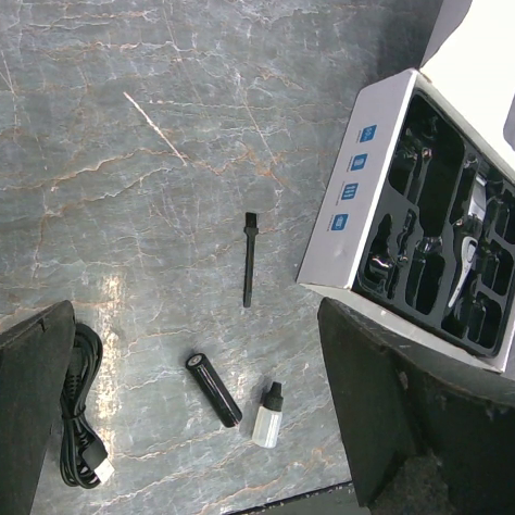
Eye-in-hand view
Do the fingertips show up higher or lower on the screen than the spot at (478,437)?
higher

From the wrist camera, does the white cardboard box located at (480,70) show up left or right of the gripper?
right

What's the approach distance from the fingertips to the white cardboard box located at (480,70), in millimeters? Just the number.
317

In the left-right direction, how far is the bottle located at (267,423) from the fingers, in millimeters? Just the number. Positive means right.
59

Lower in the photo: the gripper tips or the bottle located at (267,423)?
the bottle located at (267,423)

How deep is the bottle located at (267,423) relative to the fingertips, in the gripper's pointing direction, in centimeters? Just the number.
4

